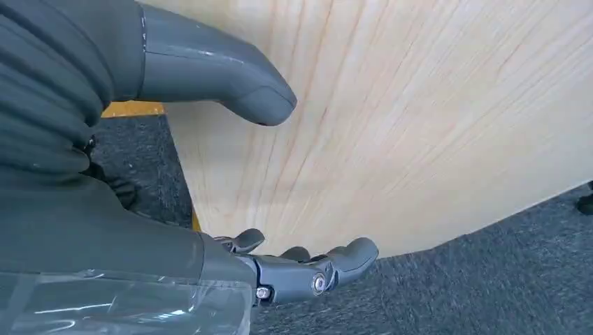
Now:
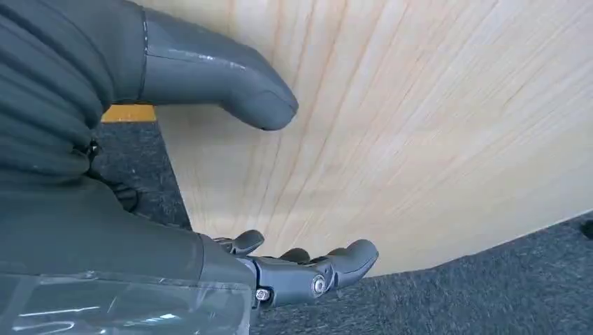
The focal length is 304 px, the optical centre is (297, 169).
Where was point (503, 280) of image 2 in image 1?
[501, 257]
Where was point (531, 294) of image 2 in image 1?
[528, 270]
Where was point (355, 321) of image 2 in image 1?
[358, 303]
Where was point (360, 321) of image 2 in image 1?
[363, 303]
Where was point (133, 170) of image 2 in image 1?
[130, 165]
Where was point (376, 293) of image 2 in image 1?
[378, 276]
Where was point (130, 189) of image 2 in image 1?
[128, 184]
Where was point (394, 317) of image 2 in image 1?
[395, 298]
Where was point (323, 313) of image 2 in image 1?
[326, 297]
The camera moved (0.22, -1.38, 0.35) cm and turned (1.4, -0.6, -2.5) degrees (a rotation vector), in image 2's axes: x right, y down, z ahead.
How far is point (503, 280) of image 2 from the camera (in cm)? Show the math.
Same point in image 1: (501, 257)
Lens distortion: small
With the camera's turn undone = (501, 257) rotated by (-1.4, 0.6, 2.5) degrees = (503, 275)
Parallax in y = 275 - 280 = -5 px, too small to triangulate
Depth ~ 99.3 cm
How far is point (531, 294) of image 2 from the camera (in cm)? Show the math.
Same point in image 1: (528, 270)
Lens distortion: small
With the camera's turn undone = (528, 270) rotated by (-1.4, 0.6, 2.5) degrees = (530, 289)
Parallax in y = 289 - 294 = -5 px, too small to triangulate
Depth ~ 99.8 cm
